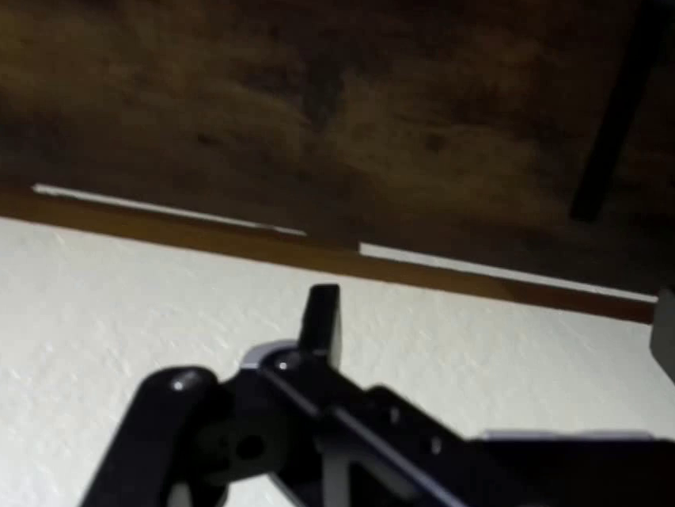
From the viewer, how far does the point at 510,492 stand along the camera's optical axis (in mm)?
71

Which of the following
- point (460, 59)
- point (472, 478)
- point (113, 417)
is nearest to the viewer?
point (472, 478)

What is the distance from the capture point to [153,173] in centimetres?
42.6

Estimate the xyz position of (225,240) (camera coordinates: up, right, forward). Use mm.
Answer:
(10, -84, 452)

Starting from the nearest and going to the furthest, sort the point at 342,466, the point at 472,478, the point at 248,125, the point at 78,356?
1. the point at 472,478
2. the point at 342,466
3. the point at 78,356
4. the point at 248,125

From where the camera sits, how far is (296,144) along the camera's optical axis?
16.09 inches

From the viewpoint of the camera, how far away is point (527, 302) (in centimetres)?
45.7

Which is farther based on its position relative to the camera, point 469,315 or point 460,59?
point 469,315

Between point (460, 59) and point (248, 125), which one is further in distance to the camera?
point (248, 125)

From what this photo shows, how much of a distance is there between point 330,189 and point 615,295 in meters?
0.253

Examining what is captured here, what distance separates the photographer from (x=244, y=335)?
1.227 feet

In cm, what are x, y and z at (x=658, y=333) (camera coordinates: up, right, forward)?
(-2.2, 8.7, 15.1)

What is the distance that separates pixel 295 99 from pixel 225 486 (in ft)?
1.037

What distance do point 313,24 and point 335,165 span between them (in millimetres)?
94

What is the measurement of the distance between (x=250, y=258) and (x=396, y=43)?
0.622ft

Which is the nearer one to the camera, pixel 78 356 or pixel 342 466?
pixel 342 466

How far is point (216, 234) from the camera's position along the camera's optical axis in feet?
1.482

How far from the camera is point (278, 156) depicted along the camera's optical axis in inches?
16.31

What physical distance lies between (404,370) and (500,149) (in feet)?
0.551

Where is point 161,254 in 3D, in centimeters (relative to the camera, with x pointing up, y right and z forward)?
(-0.1, -12.8, 43.8)

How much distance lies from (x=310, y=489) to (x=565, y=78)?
34.8 cm

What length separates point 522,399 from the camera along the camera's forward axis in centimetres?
36.0

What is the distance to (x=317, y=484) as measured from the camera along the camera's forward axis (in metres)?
0.104
